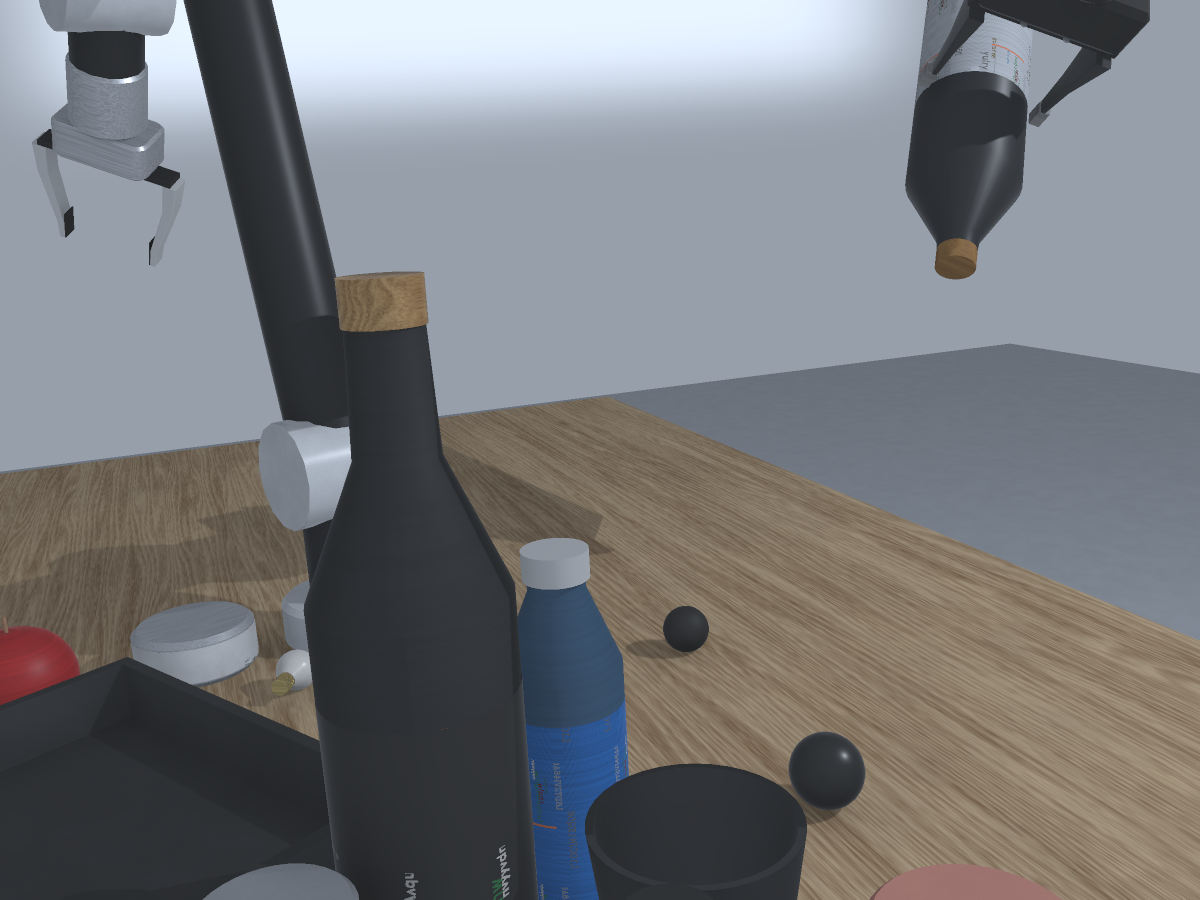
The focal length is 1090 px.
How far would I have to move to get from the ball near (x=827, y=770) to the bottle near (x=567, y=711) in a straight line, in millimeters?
171
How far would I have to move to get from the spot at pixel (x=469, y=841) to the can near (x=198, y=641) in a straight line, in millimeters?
437
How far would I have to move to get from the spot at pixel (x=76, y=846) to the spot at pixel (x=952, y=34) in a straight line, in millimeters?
793
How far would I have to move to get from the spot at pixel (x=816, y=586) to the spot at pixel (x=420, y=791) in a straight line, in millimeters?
565
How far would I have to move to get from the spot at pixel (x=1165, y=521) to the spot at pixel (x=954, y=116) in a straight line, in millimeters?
2711
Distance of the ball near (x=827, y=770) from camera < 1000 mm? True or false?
true
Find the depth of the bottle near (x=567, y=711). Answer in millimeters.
459
